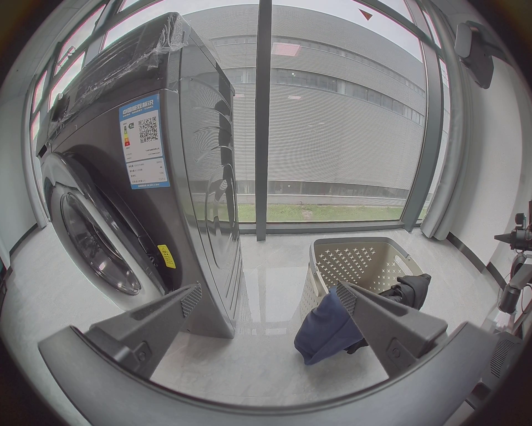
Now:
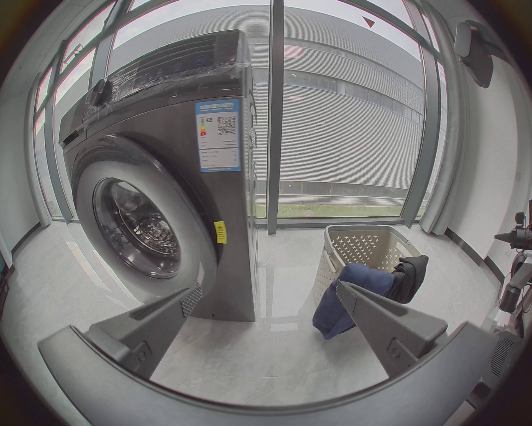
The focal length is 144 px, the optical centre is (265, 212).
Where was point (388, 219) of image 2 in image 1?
[387, 223]
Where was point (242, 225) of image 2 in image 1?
[187, 248]
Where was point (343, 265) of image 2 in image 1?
[326, 292]
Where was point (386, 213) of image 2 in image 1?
[385, 216]
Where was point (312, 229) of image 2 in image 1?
[304, 234]
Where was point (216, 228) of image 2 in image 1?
[161, 251]
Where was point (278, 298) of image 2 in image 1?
[261, 312]
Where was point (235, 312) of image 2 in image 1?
[212, 328]
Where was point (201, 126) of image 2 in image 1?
[124, 135]
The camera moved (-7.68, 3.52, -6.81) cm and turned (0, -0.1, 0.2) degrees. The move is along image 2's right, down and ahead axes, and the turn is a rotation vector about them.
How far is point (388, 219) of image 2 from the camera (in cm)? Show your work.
Same point in image 1: (387, 223)
Lens distortion: too large to triangulate
Depth ≈ 121.5 cm
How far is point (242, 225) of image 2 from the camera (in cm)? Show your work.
Same point in image 1: (187, 248)
Lens distortion: too large to triangulate
Depth ≈ 27.5 cm
